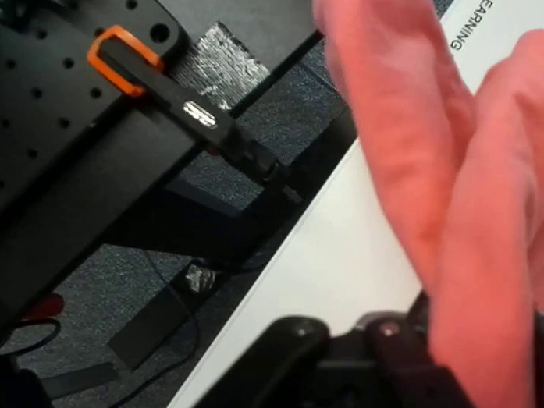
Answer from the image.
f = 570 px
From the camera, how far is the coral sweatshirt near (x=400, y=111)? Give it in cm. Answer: Its depth is about 14.2 centimetres.
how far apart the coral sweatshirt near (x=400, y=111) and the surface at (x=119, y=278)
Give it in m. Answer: Around 1.095 metres, point to point.
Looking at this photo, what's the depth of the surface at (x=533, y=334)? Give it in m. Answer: About 0.116 metres.
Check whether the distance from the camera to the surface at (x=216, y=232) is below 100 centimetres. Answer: Yes.
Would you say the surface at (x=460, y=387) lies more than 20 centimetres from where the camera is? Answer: No.
